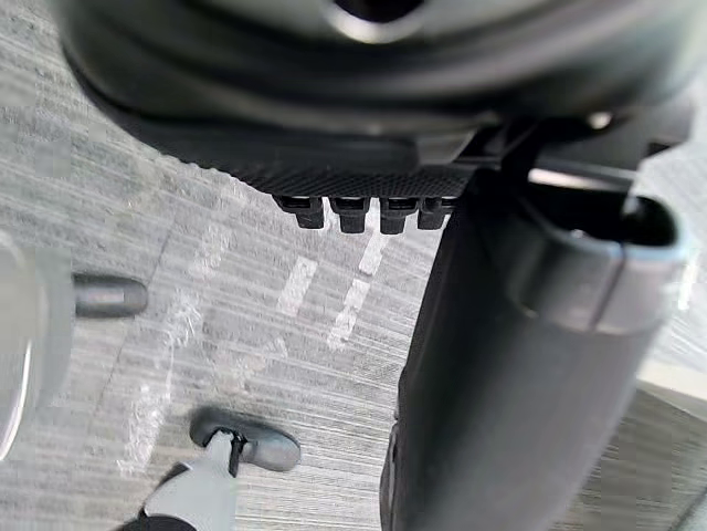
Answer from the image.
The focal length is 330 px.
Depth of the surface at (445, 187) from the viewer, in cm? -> About 7.1 centimeters from the camera.
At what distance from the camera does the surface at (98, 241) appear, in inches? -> 18.5 inches, roughly.
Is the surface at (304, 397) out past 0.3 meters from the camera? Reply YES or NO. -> YES
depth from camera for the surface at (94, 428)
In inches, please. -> Its depth is about 19.7 inches.
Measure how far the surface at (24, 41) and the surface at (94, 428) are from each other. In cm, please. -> Best guess: 55.0 centimeters.
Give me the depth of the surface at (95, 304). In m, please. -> About 0.472 meters.
